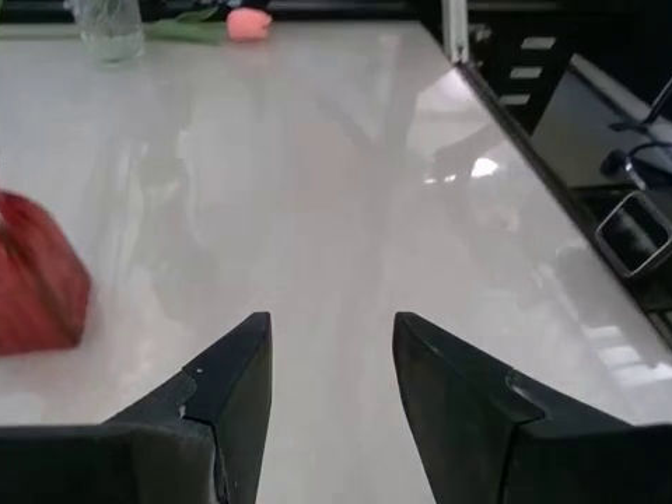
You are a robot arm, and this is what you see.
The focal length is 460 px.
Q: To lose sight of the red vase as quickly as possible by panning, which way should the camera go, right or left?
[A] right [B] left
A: A
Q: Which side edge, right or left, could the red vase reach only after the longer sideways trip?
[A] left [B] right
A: B
